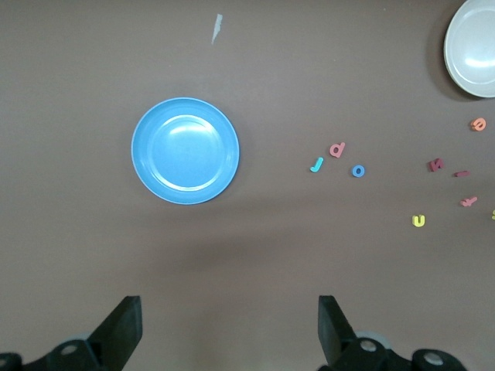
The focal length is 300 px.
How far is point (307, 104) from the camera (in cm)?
58.3
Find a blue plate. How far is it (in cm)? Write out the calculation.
Location: (184, 148)
Edge pixels: (131, 151), (238, 151)
Size in the image = 238 − 131 = 107 px
True size ≈ 19.6 cm
Depth = focal length × true size ÷ size in the image = 300 × 19.6 ÷ 107 = 55.0 cm
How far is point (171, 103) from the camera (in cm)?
54.6
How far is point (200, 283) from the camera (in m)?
0.623
